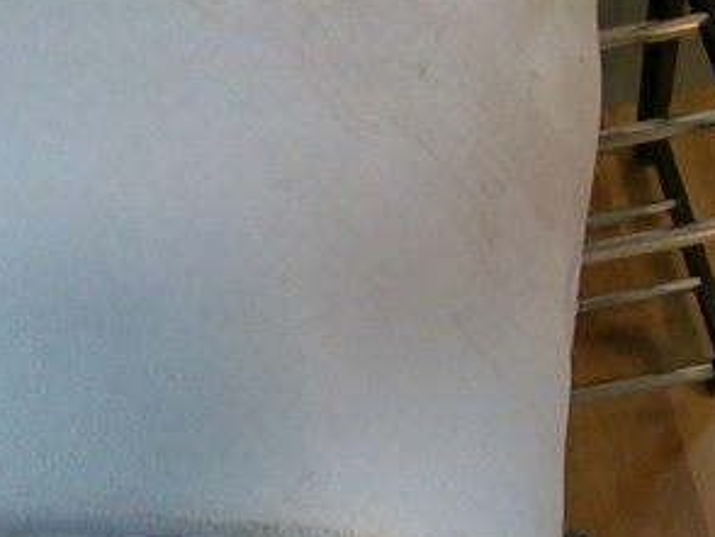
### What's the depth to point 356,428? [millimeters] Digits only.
78

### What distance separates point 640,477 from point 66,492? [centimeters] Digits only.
49

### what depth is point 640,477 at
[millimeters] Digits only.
521

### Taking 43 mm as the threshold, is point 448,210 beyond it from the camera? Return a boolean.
true

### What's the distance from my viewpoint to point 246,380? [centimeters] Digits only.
8

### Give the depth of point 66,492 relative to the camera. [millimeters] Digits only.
75

